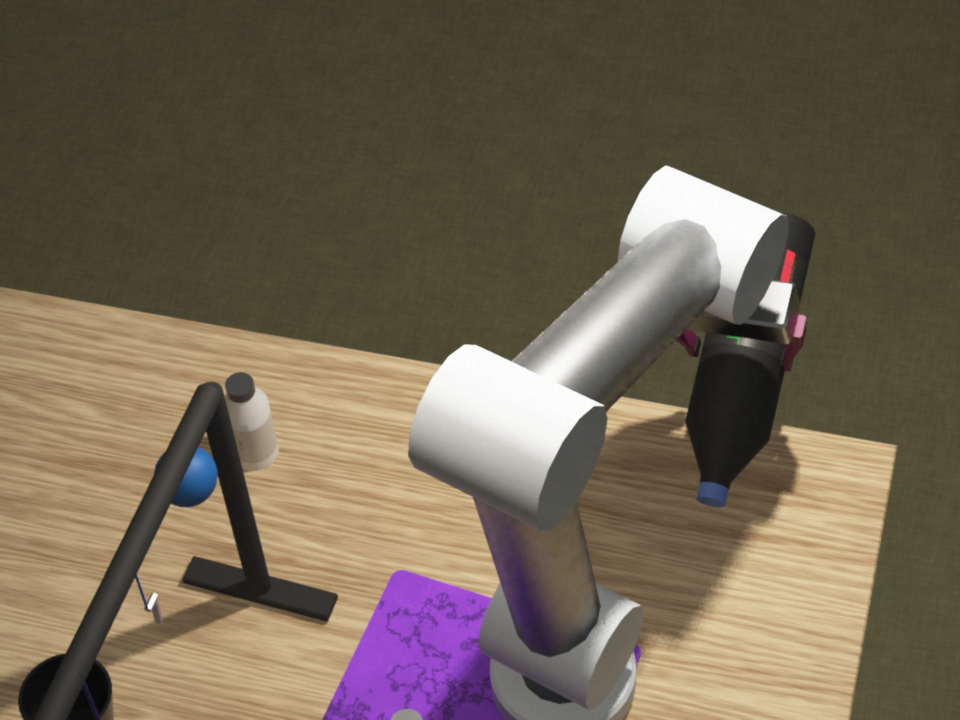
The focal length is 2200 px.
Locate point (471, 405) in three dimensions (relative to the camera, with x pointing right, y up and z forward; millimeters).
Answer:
(-7, -35, 1696)

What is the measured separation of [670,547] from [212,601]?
47.5 centimetres

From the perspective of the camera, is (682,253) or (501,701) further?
(501,701)

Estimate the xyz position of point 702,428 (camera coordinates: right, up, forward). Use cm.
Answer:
(22.5, -6.9, 221.8)

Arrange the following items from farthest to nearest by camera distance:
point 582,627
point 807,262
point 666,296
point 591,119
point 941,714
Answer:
1. point 591,119
2. point 941,714
3. point 807,262
4. point 582,627
5. point 666,296

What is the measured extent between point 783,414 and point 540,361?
1.504m

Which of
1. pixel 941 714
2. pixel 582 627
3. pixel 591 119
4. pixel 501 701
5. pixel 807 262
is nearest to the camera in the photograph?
pixel 582 627

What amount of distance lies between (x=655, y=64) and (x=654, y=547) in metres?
1.534

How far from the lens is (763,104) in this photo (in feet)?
11.723

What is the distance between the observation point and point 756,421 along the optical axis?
7.253 feet

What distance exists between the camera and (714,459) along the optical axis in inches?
87.12

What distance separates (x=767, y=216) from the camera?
77.48 inches

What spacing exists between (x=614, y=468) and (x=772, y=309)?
12.40 inches

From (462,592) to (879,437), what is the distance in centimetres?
110.9

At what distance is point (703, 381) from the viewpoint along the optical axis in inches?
88.01

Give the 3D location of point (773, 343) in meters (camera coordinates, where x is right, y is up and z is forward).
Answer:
(0.299, 0.017, 2.237)

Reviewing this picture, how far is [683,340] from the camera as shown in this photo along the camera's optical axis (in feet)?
7.326

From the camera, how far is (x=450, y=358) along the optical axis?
1721 mm

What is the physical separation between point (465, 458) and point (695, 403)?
58.2 cm

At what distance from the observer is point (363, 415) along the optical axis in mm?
2388

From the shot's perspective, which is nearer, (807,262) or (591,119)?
(807,262)

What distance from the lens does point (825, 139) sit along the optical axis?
11.552 feet
